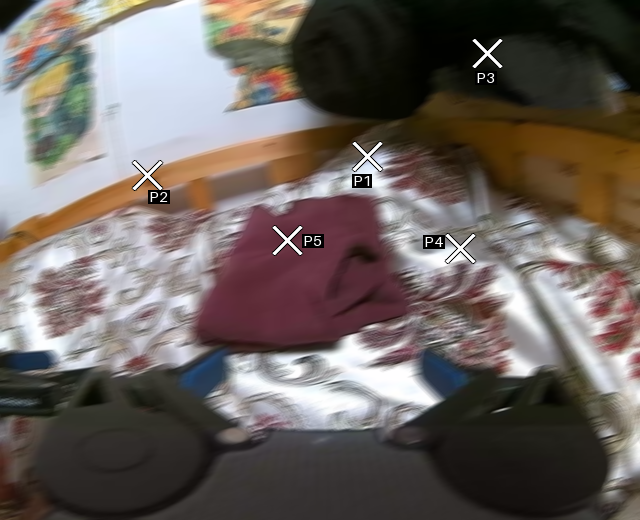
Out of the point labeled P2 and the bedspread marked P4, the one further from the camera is the point labeled P2.
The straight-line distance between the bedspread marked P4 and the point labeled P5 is 24.7 centimetres.
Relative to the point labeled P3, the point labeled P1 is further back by 25.2 centimetres.
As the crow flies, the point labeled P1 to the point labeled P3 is 30.6 centimetres.
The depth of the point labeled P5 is 44.5 centimetres.
